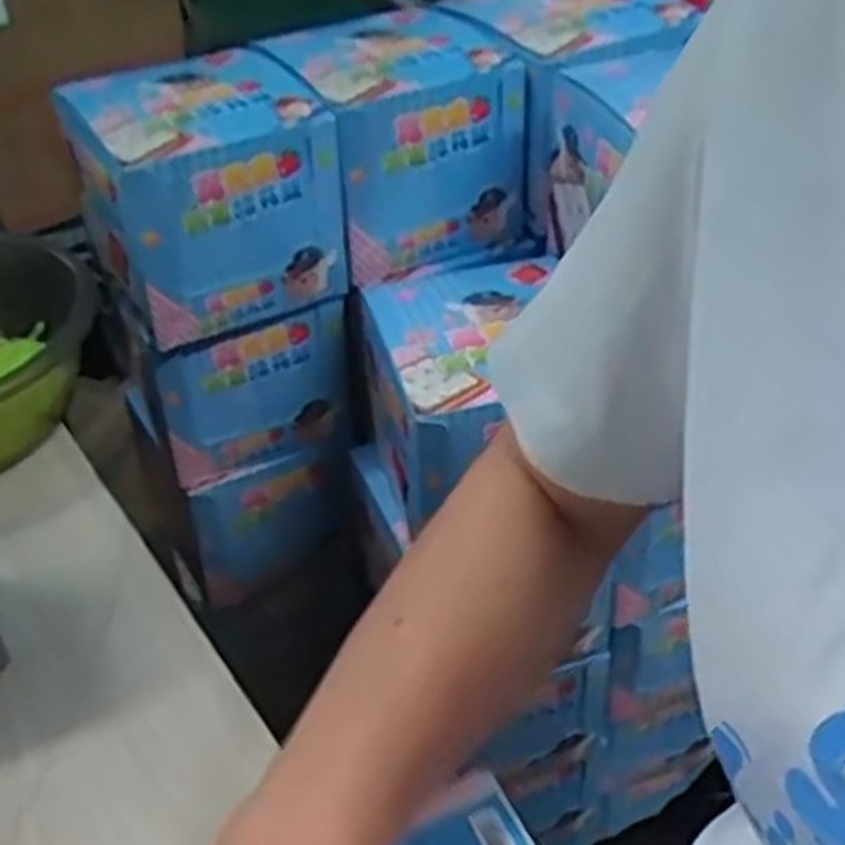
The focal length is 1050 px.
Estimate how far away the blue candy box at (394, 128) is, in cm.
77.8
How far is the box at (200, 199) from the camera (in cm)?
72.9
